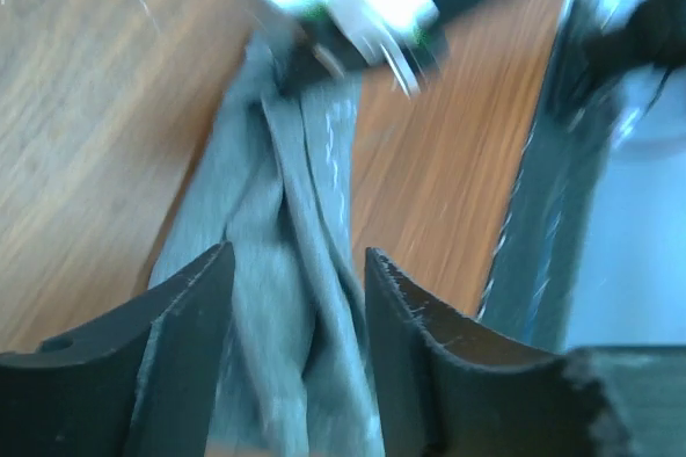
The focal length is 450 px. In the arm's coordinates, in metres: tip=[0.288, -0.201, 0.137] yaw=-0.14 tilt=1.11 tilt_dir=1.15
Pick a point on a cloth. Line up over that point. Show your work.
Cloth: pixel (270, 189)
Where the gripper would land: (198, 262)
Error right in the image ~ 0.033 m
Error up in the image ~ 0.042 m
Image right, in the arm's axes = (cos(yaw), sin(yaw)) = (cos(-0.14), sin(-0.14)) = (0.990, -0.140)
Image up, in the arm's axes = (-sin(yaw), cos(yaw)) = (0.140, 0.990)
Move = error right * image right + error up * image up = 0.033 * (0.990, -0.140) + 0.042 * (0.140, 0.990) = (0.039, 0.037) m
Target = tip + move = (0.288, -0.201) + (0.039, 0.037) = (0.327, -0.164) m
Length of the move = sqrt(0.039**2 + 0.037**2) = 0.054 m
Already lined up (within 0.02 m)? 0.054 >= 0.02, so no
